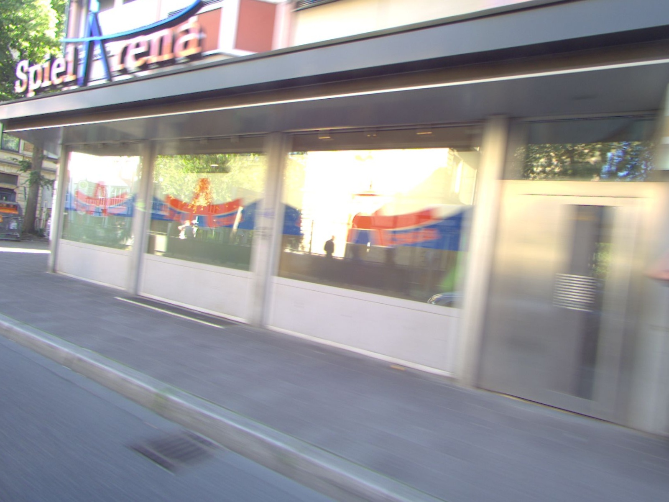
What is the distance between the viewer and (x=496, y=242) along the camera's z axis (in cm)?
459

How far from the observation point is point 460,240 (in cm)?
486

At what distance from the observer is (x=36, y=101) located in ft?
27.4

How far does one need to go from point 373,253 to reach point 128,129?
5071 millimetres

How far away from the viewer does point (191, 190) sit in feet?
25.1

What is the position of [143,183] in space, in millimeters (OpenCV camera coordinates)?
(-3734, -1253, 8242)

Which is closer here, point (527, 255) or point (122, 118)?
point (527, 255)

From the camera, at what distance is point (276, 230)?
640 centimetres

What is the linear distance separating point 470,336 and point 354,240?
1995mm

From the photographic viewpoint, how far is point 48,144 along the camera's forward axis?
33.7ft

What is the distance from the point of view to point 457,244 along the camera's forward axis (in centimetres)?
491

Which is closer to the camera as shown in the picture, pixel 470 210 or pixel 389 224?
pixel 470 210

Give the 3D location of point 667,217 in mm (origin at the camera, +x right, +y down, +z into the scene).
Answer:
(3135, -305, 3781)

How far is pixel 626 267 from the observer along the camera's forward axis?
393 centimetres

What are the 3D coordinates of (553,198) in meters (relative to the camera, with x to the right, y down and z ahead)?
(2.31, -0.53, 4.28)

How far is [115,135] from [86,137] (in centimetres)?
119

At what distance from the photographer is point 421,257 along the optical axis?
510 centimetres

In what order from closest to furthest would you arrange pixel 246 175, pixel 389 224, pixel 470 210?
1. pixel 470 210
2. pixel 389 224
3. pixel 246 175

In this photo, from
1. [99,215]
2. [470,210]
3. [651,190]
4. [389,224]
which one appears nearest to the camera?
[651,190]

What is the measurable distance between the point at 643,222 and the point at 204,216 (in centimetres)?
633

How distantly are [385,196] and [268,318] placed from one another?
2.57 metres

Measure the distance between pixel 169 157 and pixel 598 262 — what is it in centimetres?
863
